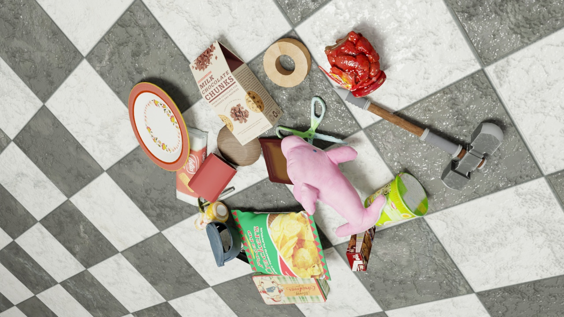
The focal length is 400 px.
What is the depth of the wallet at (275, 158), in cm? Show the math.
Edges: (269, 137), (281, 183)
Actual size ≈ 11.0 cm
Size in pixels = √((281 − 269)² + (183 − 137)²) = 48 px
Depth = focal length × actual size / size in pixels = 400 × 11.0 / 48 = 91.7 cm
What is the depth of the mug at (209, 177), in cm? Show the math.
Edges: (224, 160), (198, 195)
Actual size ≈ 10.9 cm
Size in pixels = √((224 − 198)² + (195 − 160)²) = 44 px
Depth = focal length × actual size / size in pixels = 400 × 10.9 / 44 = 99.1 cm
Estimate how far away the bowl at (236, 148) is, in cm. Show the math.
Edges: (216, 139), (260, 156)
Actual size ≈ 11.2 cm
Size in pixels = √((260 − 216)² + (156 − 139)²) = 47 px
Depth = focal length × actual size / size in pixels = 400 × 11.2 / 47 = 95.3 cm
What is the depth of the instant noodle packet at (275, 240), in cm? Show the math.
Edges: (231, 210), (330, 279)
Actual size ≈ 31.0 cm
Size in pixels = √((330 − 231)² + (279 − 210)²) = 121 px
Depth = focal length × actual size / size in pixels = 400 × 31.0 / 121 = 102.5 cm
